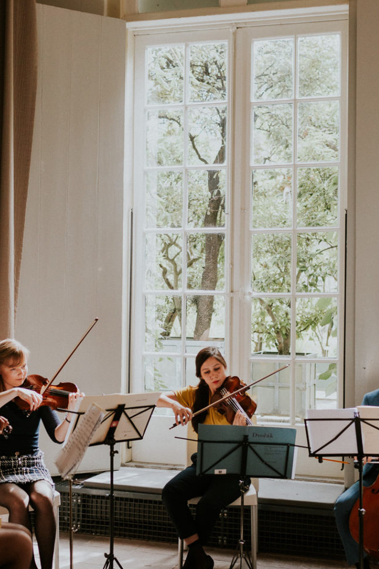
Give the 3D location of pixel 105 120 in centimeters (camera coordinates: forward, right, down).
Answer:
(456, -48, -95)

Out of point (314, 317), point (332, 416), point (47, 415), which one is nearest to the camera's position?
point (332, 416)

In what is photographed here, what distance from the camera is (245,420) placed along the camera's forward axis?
3541 millimetres

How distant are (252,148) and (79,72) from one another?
43.0 inches

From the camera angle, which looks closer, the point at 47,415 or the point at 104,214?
the point at 47,415

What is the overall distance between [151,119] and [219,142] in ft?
1.52

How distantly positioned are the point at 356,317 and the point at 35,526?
6.34ft

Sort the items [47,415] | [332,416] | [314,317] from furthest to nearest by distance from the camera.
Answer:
[314,317]
[47,415]
[332,416]

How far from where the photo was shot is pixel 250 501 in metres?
3.59

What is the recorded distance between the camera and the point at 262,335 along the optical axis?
4.55m

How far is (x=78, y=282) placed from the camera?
4487mm

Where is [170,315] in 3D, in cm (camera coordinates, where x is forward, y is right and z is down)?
(470, -11, 18)

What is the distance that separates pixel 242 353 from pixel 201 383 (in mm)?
819

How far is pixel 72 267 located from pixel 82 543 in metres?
1.51

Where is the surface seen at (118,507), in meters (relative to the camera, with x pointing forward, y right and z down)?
(4.19, -0.38, 1.19)

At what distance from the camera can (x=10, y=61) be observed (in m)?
4.21

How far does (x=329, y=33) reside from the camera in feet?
14.8

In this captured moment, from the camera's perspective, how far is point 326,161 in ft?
14.7

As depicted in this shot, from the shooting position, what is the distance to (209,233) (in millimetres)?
4659

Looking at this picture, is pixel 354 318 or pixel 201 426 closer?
pixel 201 426

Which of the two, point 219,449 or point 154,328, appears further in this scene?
point 154,328

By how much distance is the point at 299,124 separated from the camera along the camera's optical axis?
453cm

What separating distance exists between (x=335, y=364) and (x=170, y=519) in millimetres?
1330
